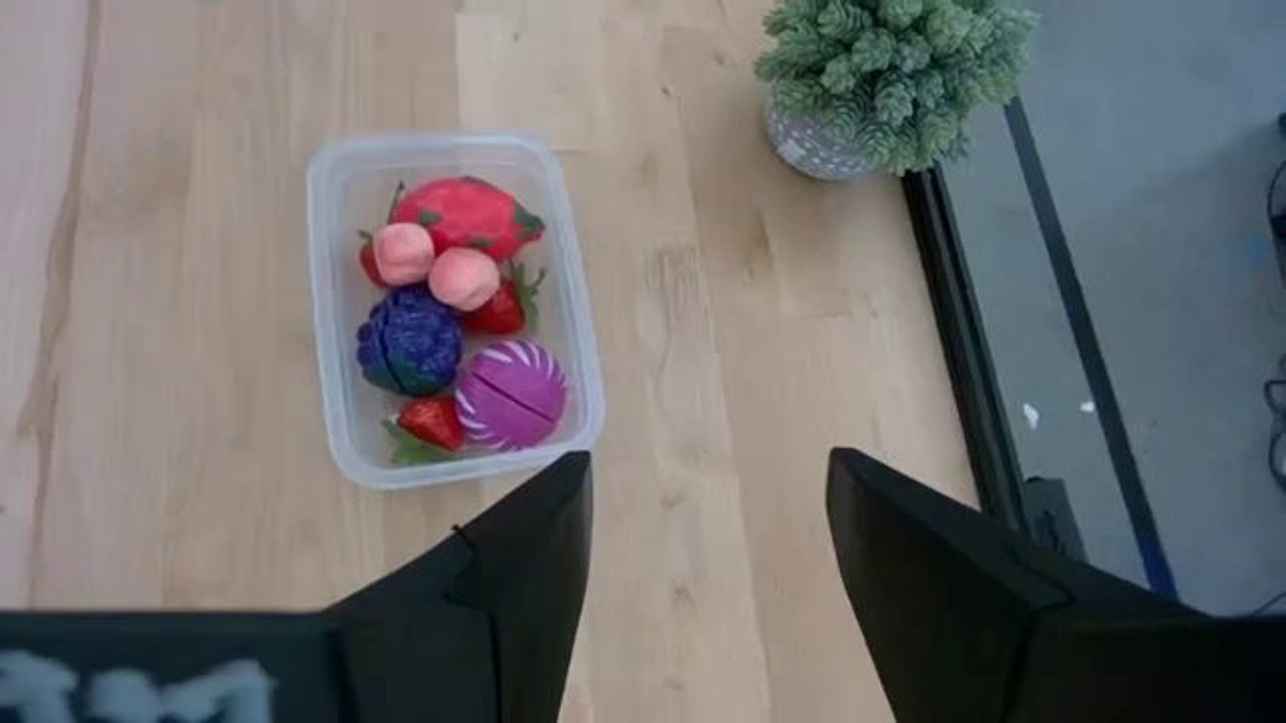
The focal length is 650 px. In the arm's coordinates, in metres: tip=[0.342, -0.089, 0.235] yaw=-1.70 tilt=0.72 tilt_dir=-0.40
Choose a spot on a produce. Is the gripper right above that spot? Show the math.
Produce: pixel (459, 302)
Spot straight below the gripper: (558, 553)
Offset right in the picture ≈ -0.058 m
Offset up in the picture ≈ 0.111 m
Picture right, in the arm's axes = (cos(yaw), sin(yaw)) = (cos(-1.70), sin(-1.70)) = (-0.129, -0.992)
Picture up, in the arm's axes = (-sin(yaw), cos(yaw)) = (0.992, -0.129)
Move = offset right × picture right + offset up × picture up = -0.058 × (-0.129, -0.992) + 0.111 × (0.992, -0.129) = (0.118, 0.043) m
Target = tip + move = (0.342, -0.089) + (0.118, 0.043) = (0.460, -0.046) m
Distance to move = √(0.118² + 0.043²) = 0.126 m
Lined up (within 0.02 m)? 0.126 ≥ 0.02, so no
